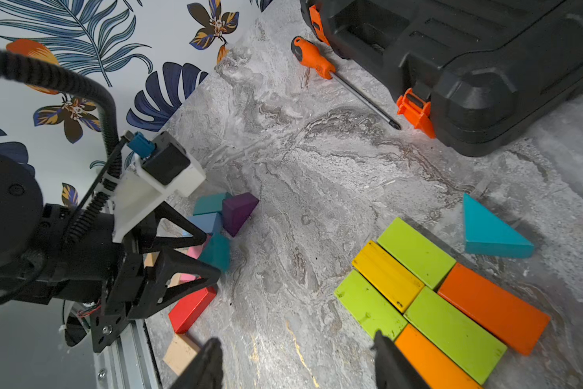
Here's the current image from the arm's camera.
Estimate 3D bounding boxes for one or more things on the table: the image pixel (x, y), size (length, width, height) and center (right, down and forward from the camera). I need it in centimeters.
1. blue block: [486, 234]; [5.4, 2.9, 3.1]; [15.3, 3.3, 20.4] cm

